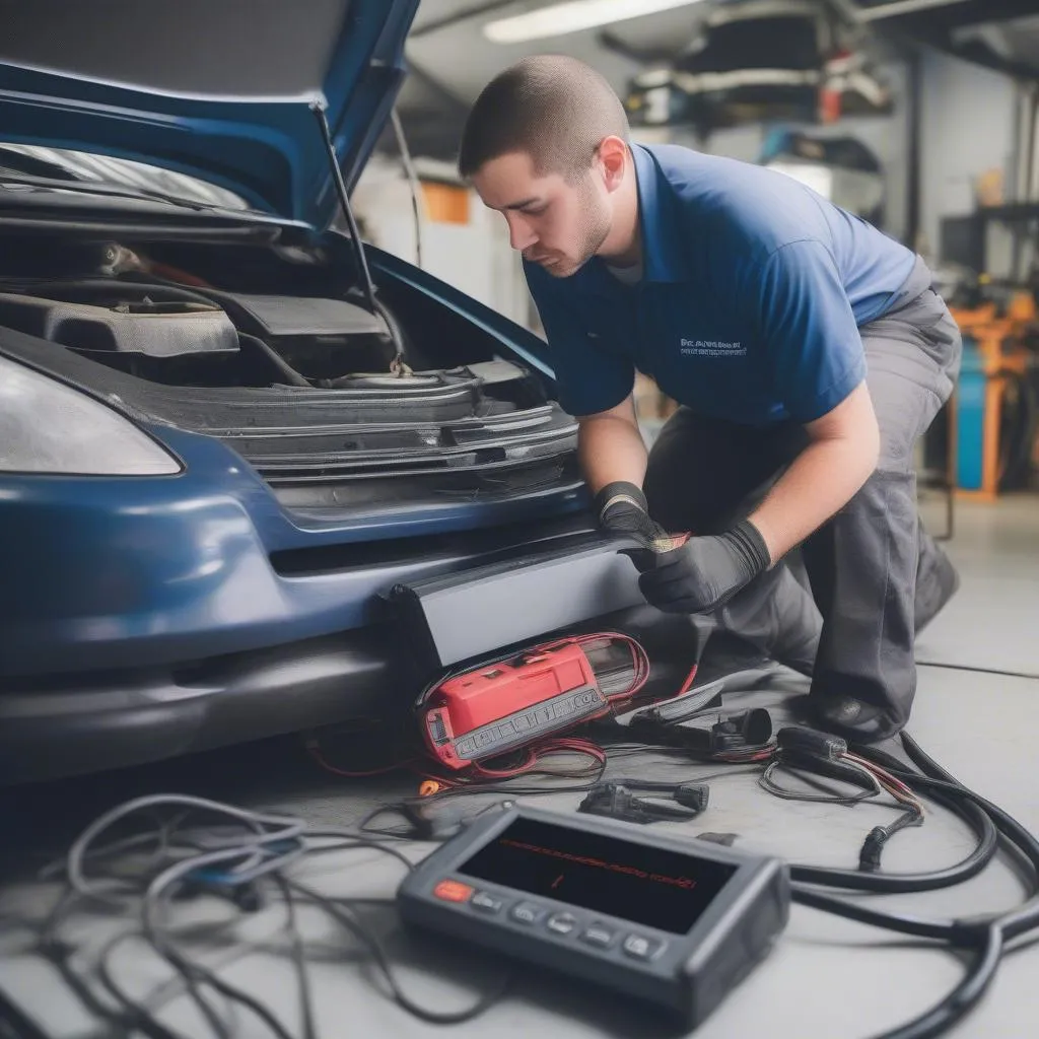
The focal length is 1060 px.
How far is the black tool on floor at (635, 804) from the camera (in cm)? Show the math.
Edges: (583, 799), (706, 808)
True size ≈ 15.5 cm
Size in the image = √((706 - 583)² + (808 - 799)²) = 123 px
Depth = focal length · true size / size in the image = 1060 · 15.5 / 123 = 133.6 cm
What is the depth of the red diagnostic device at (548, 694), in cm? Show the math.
Edges: (424, 738), (643, 648)
True size ≈ 31.0 cm
Size in the image = √((643 - 424)² + (738 - 648)²) = 237 px
Depth = focal length · true size / size in the image = 1060 · 31.0 / 237 = 138.6 cm
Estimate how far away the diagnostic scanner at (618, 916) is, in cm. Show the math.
Edges: (450, 837), (764, 958)
True size ≈ 31.0 cm
Size in the image = √((764 - 450)² + (958 - 837)²) = 337 px
Depth = focal length · true size / size in the image = 1060 · 31.0 / 337 = 97.5 cm
